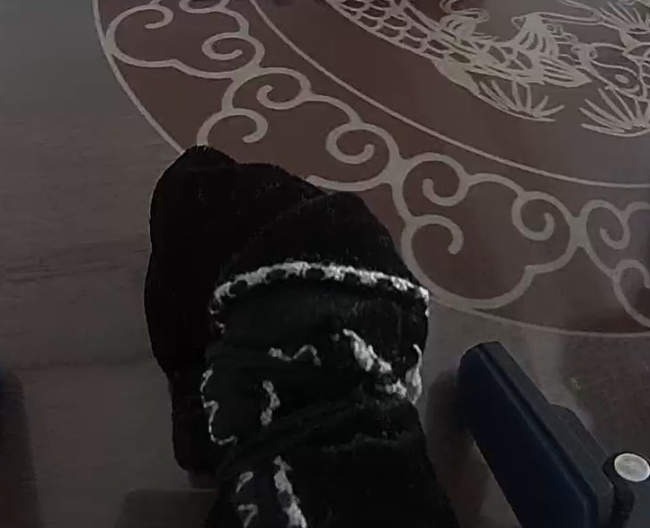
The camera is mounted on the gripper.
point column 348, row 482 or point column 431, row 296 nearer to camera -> point column 348, row 482
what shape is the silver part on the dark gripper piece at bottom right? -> It's round, like a small disc.
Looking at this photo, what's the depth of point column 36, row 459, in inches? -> 3.9
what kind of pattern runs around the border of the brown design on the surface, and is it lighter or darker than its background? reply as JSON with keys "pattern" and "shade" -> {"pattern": "curling scrolls", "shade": "lighter"}
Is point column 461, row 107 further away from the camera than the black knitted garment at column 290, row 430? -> yes
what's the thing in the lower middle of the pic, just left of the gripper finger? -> bunched-up black fabric item with white trim
